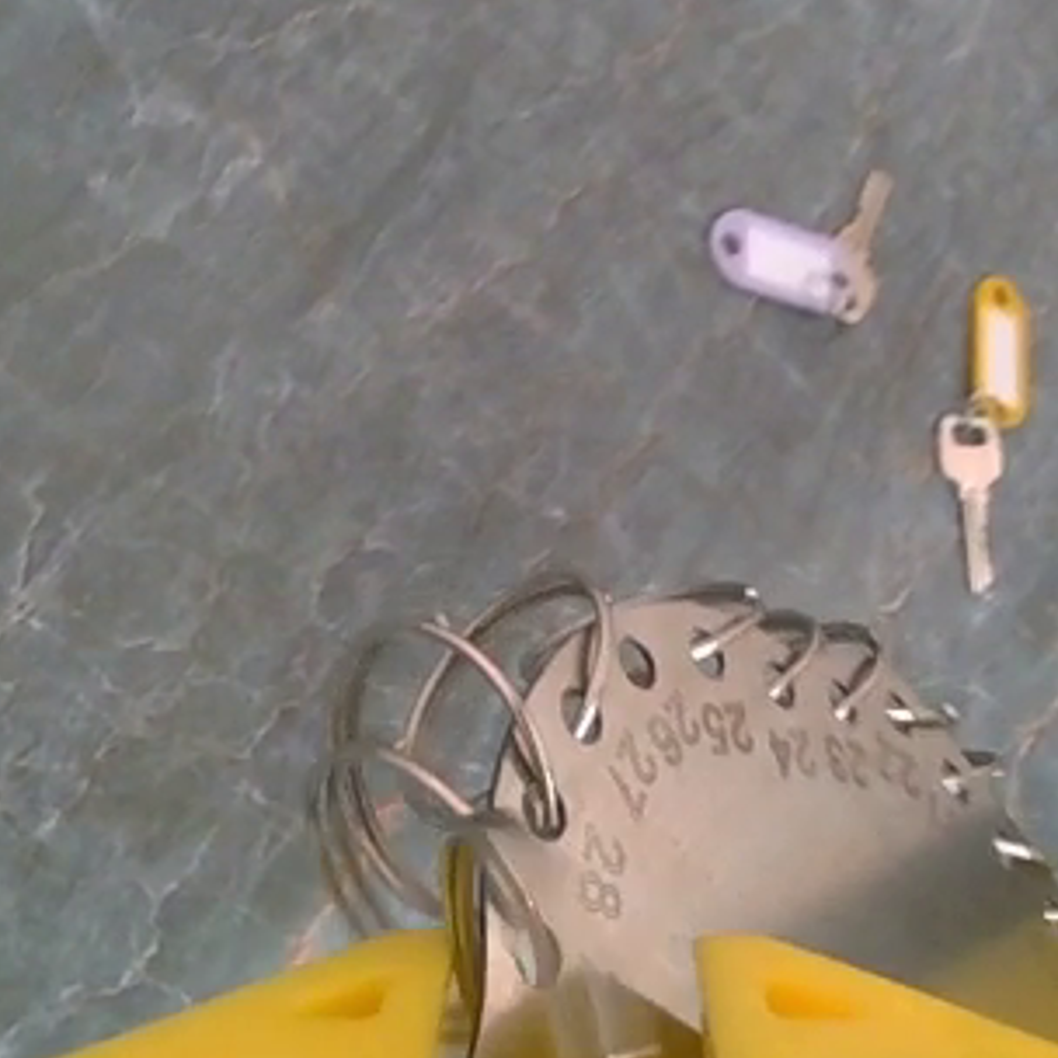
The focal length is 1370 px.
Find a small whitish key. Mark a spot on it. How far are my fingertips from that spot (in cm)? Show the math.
Where the fingertips would meet: pixel (571, 993), depth ≈ 9.4 cm
Small whitish key: pixel (969, 447), depth ≈ 40.6 cm
Forward = object depth - fingertip depth = 40.6 - 9.4 = 31.2 cm
Right of the fingertips ≈ 12.2 cm
Down from the fingertips ≈ -4.6 cm
Distance = √(forward² + right² + down²) = √(31.2² + 12.2² + (-4.6)²) = 33.8 cm
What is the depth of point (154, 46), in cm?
28.4
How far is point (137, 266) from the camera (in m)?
0.274
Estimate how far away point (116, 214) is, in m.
0.274
